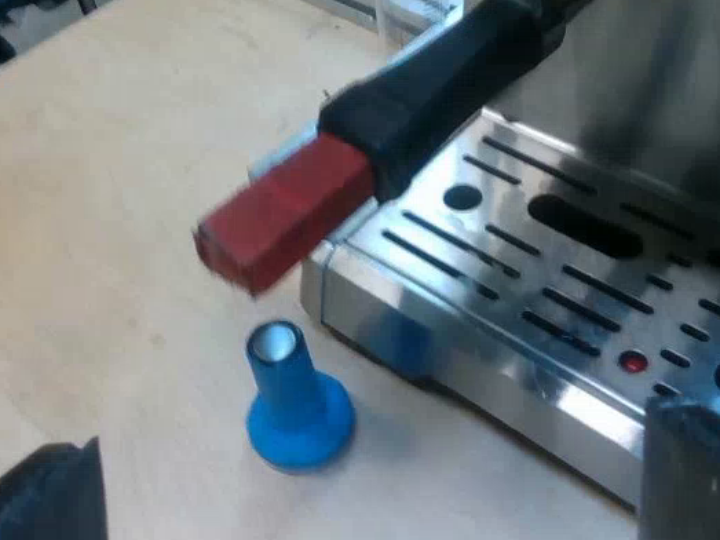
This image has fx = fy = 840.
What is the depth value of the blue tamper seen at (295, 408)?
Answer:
14.4 inches.
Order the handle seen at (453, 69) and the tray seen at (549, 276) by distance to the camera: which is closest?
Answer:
The handle.
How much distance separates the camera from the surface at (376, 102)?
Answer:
9.2 inches.
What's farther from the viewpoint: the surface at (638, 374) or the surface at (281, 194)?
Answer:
The surface at (638, 374).
